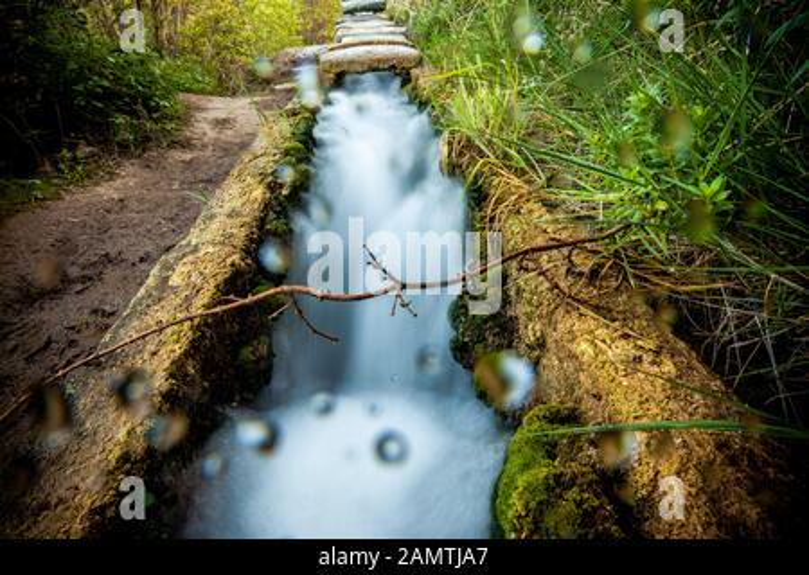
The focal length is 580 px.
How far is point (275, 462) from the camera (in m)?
1.64
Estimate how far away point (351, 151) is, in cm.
269.1
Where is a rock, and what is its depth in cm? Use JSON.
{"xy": [367, 60], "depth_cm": 350.5}
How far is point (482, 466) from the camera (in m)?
1.60
